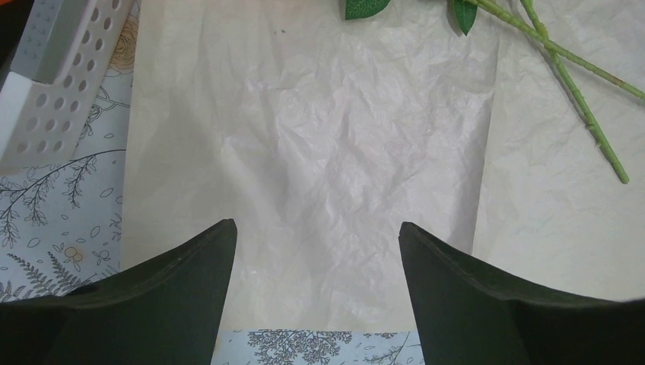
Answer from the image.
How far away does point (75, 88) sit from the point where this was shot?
Around 21.0cm
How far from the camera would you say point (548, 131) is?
Around 27.3cm
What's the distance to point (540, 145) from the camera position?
Around 27.4cm
